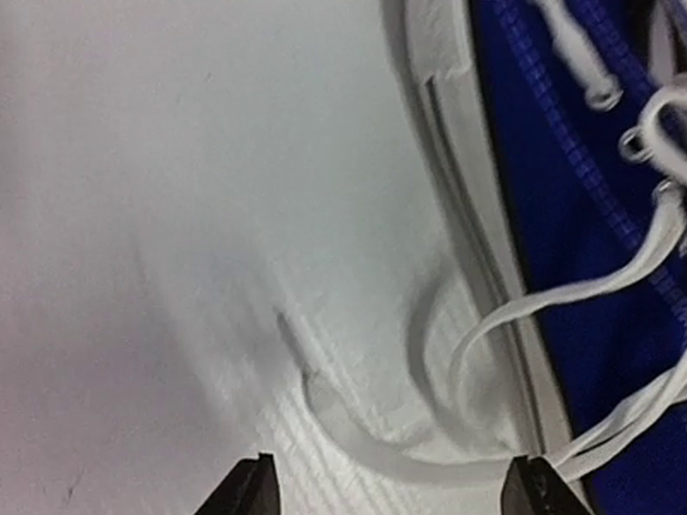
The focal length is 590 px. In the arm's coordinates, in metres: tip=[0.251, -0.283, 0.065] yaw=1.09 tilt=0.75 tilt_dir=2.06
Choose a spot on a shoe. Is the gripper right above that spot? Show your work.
Shoe: pixel (620, 213)
Spot straight below the gripper: (292, 408)
Gap right in the image ≈ 0.080 m
Gap up in the image ≈ 0.053 m
Image right, in the arm's axes = (cos(yaw), sin(yaw)) = (cos(1.09), sin(1.09)) = (0.462, 0.887)
Image up, in the arm's axes = (-sin(yaw), cos(yaw)) = (-0.887, 0.462)
Move = gap right · image right + gap up · image up = 0.080 · (0.462, 0.887) + 0.053 · (-0.887, 0.462) = (-0.010, 0.095) m
Goal = tip + move = (0.251, -0.283) + (-0.010, 0.095) = (0.241, -0.188) m
Distance to move = √((-0.010)² + 0.095²) = 0.096 m
Lined up (within 0.02 m)? 0.096 ≥ 0.02, so no
